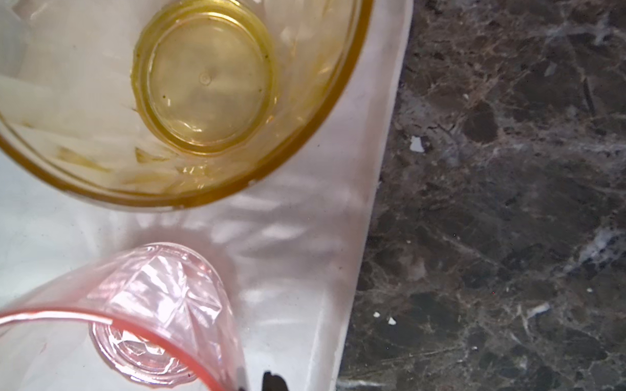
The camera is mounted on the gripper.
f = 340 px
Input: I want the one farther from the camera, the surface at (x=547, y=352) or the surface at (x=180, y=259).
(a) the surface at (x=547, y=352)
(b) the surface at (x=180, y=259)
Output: a
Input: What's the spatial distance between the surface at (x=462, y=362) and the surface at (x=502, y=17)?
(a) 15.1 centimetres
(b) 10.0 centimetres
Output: a
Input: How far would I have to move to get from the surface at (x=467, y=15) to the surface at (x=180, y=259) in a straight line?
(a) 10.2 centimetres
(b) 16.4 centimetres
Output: b
